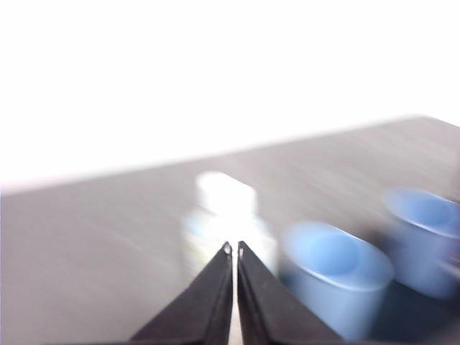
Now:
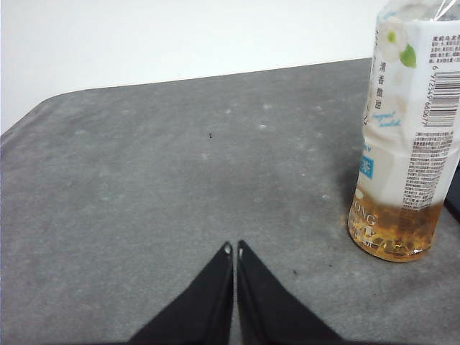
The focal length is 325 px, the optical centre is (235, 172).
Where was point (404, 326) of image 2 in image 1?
out of view
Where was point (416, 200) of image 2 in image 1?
hidden
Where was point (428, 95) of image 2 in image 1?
hidden
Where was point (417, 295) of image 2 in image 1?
out of view
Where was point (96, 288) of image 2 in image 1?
out of view
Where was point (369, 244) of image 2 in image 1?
out of view
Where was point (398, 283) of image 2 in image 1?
out of view
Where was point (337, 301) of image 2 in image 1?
out of view
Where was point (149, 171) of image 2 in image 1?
out of view
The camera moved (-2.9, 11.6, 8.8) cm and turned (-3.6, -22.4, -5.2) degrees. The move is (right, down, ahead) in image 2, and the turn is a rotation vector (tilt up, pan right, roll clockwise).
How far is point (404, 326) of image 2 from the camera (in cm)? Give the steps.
Match in image 1: out of view, so can't triangulate
Estimated depth ≈ 21.0 cm
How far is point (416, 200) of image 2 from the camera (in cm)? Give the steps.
Match in image 1: hidden, so can't triangulate
Estimated depth ≈ 21.7 cm
